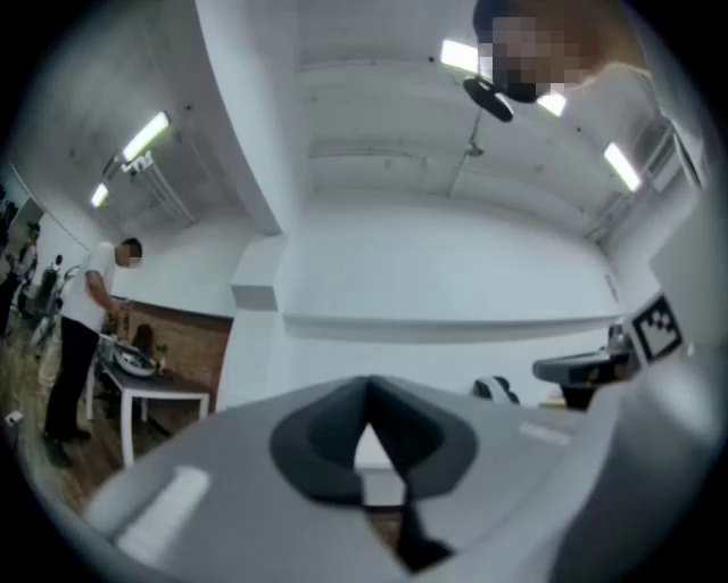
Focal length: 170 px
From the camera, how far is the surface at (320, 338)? 128 cm
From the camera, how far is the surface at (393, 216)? 167 cm
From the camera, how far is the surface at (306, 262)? 141 cm
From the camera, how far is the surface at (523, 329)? 128 cm
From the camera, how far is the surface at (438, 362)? 119 cm
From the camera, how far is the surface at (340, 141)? 157 cm
